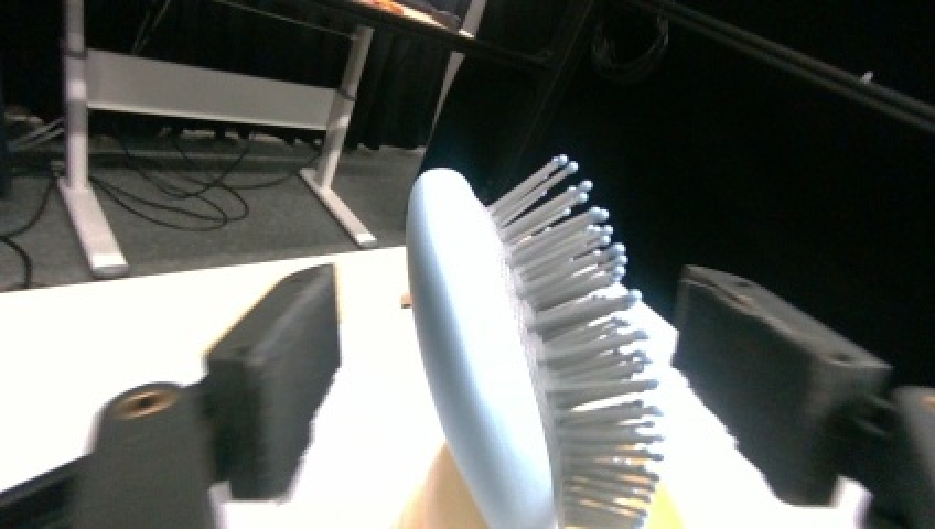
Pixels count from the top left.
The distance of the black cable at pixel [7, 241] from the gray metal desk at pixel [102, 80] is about 44.6 centimetres.
